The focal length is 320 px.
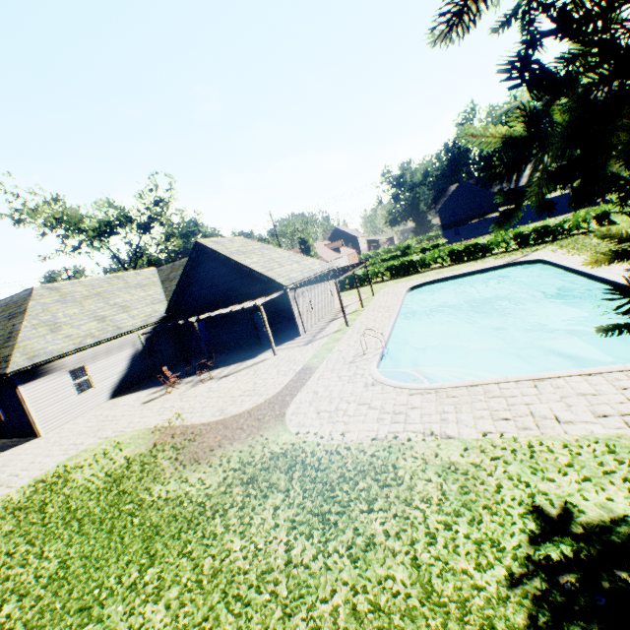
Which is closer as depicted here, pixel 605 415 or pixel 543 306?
pixel 605 415

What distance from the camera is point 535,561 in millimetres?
4125

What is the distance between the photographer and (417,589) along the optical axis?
4.20 metres

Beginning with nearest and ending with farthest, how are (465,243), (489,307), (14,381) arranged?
(14,381) < (489,307) < (465,243)

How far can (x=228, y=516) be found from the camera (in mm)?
6418

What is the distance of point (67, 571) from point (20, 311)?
1878 cm

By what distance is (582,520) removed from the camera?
4.46 m

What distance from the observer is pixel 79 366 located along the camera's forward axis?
17406 millimetres

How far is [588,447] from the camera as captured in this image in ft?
18.5

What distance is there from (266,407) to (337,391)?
2629mm

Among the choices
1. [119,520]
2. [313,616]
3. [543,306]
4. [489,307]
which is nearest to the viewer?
[313,616]

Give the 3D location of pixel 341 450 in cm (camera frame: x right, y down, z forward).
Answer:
(63, 327, 761)

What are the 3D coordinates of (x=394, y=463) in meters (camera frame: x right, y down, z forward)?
(1.65, 3.08, 6.55)

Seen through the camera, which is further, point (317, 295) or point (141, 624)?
point (317, 295)

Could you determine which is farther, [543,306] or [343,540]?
[543,306]

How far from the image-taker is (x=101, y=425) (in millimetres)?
14398

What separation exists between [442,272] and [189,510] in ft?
95.9

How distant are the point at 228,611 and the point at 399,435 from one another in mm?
4612

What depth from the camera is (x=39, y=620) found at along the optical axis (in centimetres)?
534

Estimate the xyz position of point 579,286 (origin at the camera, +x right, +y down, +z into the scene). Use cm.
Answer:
(1478, -157, 1761)

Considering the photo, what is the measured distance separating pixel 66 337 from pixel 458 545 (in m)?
20.8

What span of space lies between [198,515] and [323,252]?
6028 cm

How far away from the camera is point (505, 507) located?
16.3ft
